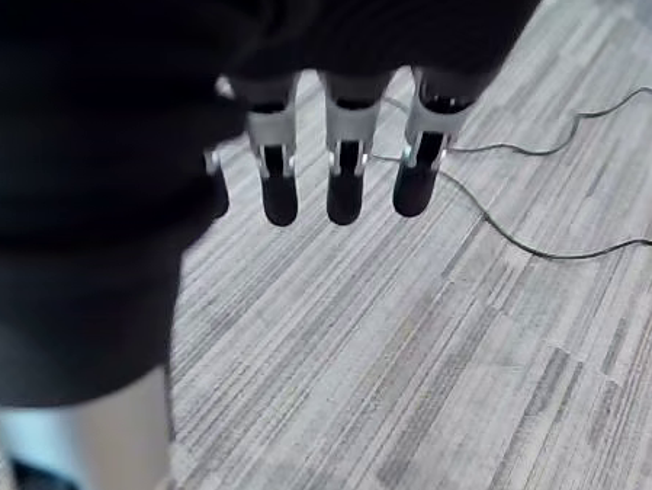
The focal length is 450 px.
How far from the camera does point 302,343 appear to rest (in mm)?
613

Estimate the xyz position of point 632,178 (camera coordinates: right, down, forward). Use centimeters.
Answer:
(58.7, -12.5, 88.2)

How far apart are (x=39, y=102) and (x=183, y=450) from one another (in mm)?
560

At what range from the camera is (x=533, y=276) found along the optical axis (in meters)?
0.73

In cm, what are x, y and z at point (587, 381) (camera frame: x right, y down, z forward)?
(37.8, 19.7, 62.7)

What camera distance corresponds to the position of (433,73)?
0.286ft

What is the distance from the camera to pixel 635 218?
825 millimetres

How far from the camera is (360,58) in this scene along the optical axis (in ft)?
0.23

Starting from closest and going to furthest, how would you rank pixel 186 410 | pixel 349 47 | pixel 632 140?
pixel 349 47 → pixel 186 410 → pixel 632 140

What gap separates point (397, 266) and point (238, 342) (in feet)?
0.88

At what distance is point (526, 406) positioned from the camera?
1.953 feet

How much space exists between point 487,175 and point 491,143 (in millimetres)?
84

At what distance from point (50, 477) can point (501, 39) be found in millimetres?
94

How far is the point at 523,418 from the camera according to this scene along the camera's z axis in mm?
585

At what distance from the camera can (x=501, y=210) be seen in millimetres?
801

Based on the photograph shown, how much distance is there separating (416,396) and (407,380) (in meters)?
0.02

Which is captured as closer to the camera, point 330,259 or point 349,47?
point 349,47

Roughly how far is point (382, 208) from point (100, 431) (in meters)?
0.72

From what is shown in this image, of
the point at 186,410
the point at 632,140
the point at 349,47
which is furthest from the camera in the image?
the point at 632,140

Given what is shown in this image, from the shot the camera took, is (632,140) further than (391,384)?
Yes

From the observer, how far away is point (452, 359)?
0.62 m

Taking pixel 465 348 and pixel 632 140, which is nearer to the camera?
pixel 465 348

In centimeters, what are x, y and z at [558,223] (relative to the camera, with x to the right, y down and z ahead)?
(40.8, -3.6, 80.1)
